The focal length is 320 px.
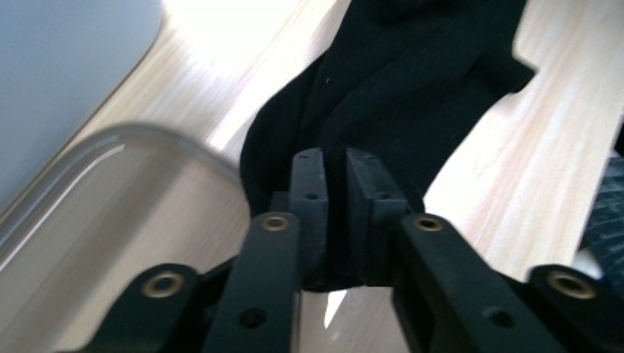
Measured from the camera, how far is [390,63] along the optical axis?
0.153m

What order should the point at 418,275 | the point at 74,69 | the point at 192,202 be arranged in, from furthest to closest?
1. the point at 192,202
2. the point at 74,69
3. the point at 418,275

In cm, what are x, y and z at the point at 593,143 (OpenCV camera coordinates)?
(15.8, -1.9, 17.8)

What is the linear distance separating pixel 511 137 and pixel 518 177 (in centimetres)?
2.2

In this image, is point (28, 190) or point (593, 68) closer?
point (28, 190)

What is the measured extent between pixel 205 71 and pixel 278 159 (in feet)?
0.191

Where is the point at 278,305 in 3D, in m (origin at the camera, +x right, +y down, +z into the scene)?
(-0.005, 0.021, 0.052)

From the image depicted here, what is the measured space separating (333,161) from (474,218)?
3.19 inches

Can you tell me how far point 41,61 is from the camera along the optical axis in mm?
92

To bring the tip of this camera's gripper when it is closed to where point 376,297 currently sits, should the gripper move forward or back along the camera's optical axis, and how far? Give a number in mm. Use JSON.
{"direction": "forward", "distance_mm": 23}

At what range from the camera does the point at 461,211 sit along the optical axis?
0.153 meters

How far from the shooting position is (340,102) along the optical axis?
0.139 m

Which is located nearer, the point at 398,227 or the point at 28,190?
the point at 398,227

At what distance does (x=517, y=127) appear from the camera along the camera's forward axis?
17.0 cm

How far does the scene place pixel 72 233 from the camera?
0.121 m

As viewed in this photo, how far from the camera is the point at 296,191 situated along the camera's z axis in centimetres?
8.5

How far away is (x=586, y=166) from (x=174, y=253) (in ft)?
0.699

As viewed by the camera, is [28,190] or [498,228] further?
[498,228]

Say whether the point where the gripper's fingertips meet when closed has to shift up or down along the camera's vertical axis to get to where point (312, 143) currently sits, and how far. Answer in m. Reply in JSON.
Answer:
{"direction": "up", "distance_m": 0.021}

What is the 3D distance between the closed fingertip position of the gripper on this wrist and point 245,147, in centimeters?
4.2

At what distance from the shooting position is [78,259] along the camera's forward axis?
0.392 ft

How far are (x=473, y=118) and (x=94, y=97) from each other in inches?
6.83

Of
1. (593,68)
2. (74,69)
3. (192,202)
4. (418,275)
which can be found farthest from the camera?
(593,68)

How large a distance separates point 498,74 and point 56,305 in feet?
0.733

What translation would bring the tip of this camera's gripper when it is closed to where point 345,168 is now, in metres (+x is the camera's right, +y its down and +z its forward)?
(0.003, -0.010, 0.005)

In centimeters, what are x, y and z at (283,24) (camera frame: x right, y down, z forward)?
(-1.4, -7.5, 15.7)

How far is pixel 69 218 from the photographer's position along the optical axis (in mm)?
122
